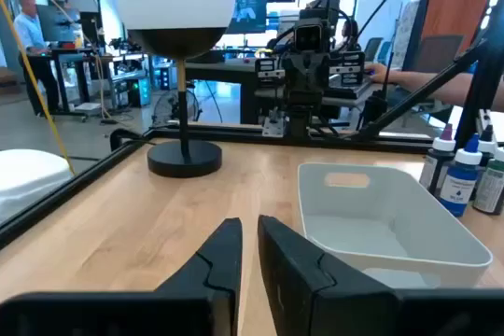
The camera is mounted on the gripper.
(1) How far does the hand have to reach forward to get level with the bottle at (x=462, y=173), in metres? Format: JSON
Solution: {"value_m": 0.287}
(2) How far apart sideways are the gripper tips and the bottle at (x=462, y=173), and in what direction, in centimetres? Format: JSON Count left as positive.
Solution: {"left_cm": -32.1}
